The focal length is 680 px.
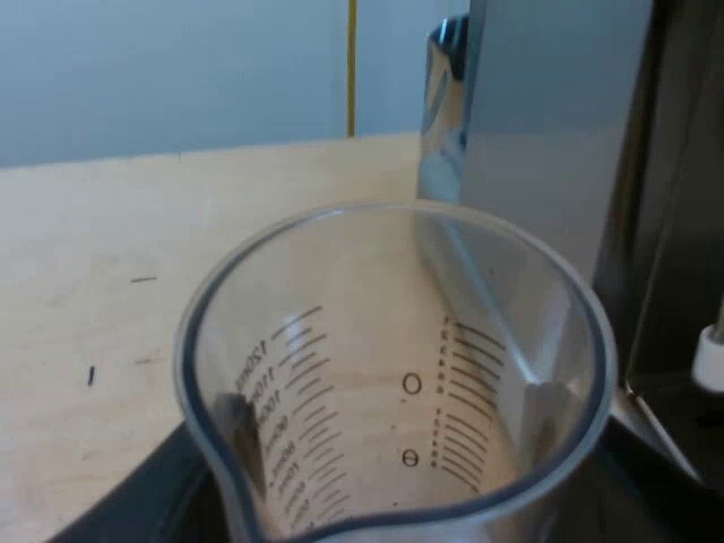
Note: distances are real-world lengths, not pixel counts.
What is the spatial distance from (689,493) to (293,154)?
16.86 inches

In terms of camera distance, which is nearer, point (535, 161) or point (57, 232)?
point (535, 161)

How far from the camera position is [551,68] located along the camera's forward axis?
216mm

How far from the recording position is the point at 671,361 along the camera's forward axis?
0.221m

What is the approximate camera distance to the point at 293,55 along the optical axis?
3.113 ft

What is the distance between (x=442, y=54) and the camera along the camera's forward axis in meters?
0.382

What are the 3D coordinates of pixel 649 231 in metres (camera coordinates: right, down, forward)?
(0.077, -0.016, 0.191)

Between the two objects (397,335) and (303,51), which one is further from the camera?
(303,51)

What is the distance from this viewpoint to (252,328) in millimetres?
103

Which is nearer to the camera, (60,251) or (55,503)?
(55,503)

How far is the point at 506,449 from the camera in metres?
0.124

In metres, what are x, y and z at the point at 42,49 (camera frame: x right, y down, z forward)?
(-0.421, -0.307, 0.885)

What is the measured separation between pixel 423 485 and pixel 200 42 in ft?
2.916

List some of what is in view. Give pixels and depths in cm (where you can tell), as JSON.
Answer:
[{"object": "measuring glass", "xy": [397, 372]}, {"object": "espresso machine", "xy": [543, 136], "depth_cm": 22.4}]

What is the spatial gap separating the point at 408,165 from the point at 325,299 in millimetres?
366

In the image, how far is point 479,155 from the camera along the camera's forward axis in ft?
0.928

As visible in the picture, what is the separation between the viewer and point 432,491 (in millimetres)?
141

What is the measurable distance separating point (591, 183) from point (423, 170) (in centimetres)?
17.5
